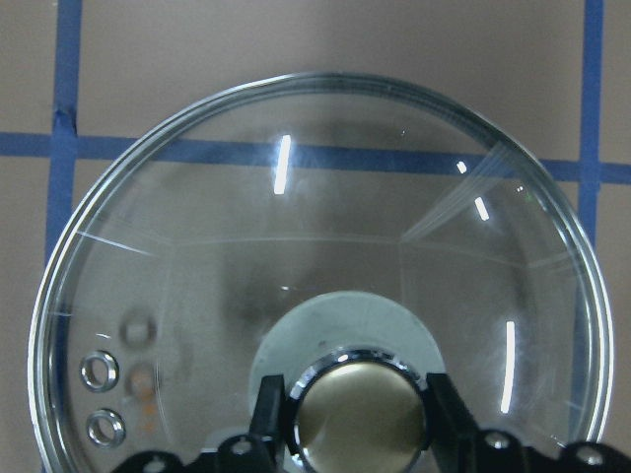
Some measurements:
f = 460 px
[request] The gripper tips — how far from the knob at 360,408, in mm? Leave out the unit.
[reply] 25
